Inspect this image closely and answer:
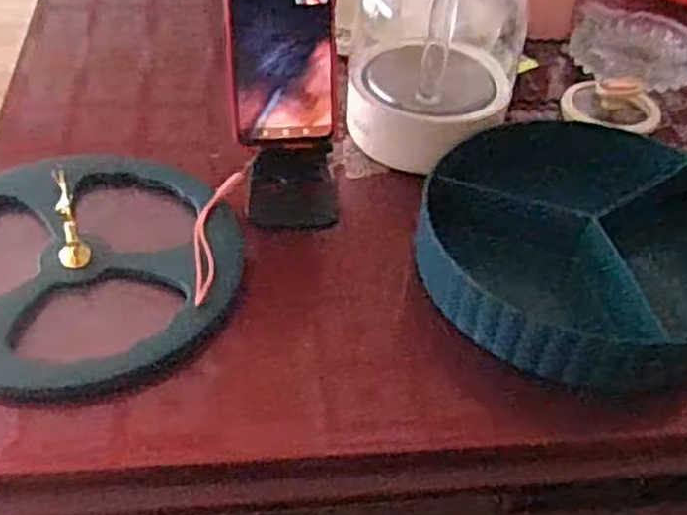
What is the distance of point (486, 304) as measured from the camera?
0.499m

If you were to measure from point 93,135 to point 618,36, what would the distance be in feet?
1.822

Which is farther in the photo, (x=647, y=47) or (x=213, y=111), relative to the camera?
(x=647, y=47)

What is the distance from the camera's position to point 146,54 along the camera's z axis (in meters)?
0.654

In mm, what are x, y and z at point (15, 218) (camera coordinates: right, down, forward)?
(-269, -31, 610)

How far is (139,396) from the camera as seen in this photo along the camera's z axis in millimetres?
509

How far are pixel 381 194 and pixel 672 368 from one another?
262mm

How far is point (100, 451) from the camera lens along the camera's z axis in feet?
1.605

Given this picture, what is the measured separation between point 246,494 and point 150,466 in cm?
7.5

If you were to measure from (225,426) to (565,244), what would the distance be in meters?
0.266

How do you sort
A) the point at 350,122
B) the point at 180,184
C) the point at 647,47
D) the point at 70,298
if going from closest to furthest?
the point at 70,298 < the point at 180,184 < the point at 350,122 < the point at 647,47

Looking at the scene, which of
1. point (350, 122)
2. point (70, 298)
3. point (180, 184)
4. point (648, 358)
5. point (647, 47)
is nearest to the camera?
point (648, 358)

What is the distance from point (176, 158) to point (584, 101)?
38.3 centimetres

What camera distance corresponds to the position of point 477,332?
20.27 inches

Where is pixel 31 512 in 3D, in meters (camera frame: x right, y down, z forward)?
(-0.202, 0.165, 0.471)

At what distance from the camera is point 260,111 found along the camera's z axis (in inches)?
22.18

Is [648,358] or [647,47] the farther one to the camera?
[647,47]

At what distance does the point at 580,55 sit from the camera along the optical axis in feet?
2.606

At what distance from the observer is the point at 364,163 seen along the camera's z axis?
2.184 ft

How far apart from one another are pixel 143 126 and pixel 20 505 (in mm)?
305

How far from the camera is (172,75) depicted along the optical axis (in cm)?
63.7

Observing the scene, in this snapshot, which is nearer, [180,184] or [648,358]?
[648,358]

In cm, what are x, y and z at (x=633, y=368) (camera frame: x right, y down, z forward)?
(17.7, 6.9, 47.7)
